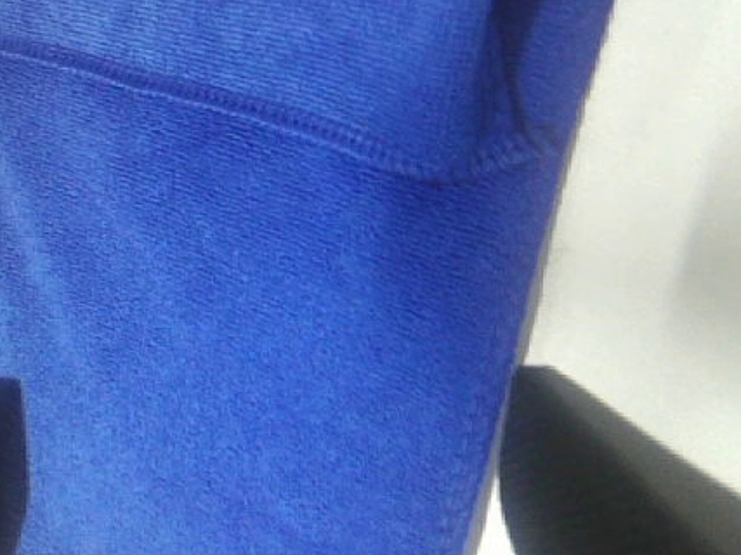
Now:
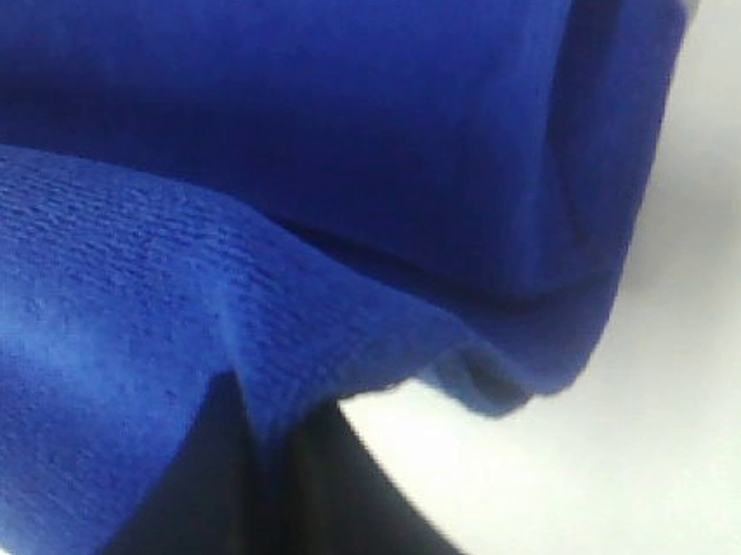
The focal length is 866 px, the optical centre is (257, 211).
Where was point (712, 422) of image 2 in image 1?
out of view
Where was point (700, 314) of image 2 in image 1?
out of view
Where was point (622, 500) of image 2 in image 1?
out of view
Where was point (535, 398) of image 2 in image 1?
out of view
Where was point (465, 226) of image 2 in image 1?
out of view
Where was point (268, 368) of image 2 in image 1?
moved
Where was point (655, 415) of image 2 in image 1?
out of view
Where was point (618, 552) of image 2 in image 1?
out of view
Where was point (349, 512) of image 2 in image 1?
on the gripper
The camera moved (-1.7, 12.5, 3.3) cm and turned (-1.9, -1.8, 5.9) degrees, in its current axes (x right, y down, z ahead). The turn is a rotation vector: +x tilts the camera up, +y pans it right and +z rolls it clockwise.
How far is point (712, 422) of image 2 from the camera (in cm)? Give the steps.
Same point in image 1: out of view, so can't triangulate
Depth by eye ≈ 17.2 cm
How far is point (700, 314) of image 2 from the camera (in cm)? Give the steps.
Same point in image 1: out of view, so can't triangulate
Depth by eye ≈ 16.9 cm
